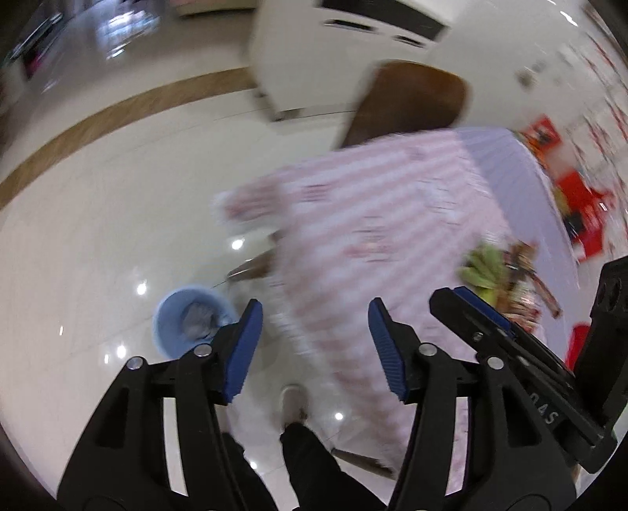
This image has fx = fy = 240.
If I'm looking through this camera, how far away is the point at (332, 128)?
131.3cm

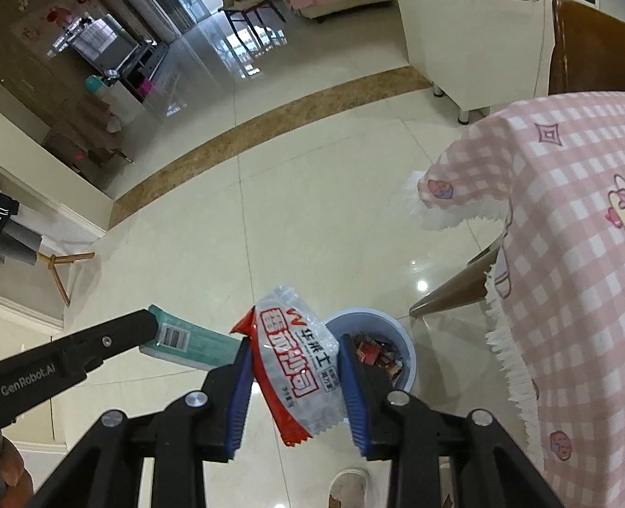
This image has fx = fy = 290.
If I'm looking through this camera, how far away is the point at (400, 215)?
94.9cm

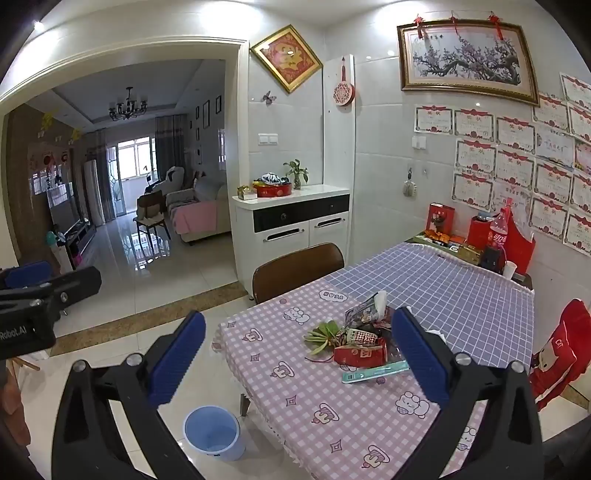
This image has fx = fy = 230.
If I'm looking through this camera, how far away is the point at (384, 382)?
44.7cm

